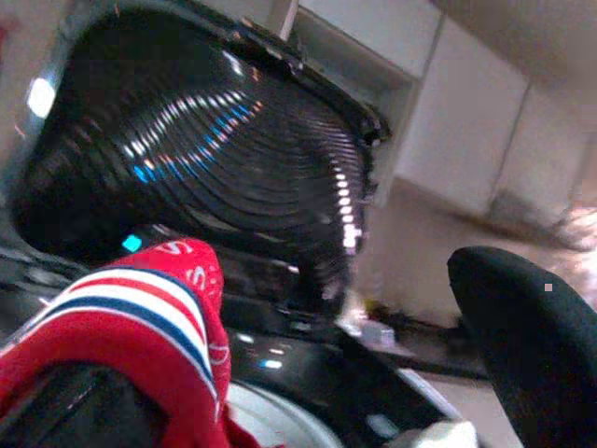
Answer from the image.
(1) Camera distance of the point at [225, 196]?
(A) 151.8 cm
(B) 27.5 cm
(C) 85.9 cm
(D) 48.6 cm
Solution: (D)
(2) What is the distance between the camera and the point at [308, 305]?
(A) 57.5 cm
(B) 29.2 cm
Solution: (A)
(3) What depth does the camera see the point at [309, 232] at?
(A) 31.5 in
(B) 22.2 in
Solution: (B)
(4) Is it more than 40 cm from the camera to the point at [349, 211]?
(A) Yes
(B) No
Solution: (A)
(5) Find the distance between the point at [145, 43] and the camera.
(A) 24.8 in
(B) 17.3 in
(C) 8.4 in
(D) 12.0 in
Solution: (B)
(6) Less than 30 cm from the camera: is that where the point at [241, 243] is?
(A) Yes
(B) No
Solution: (B)
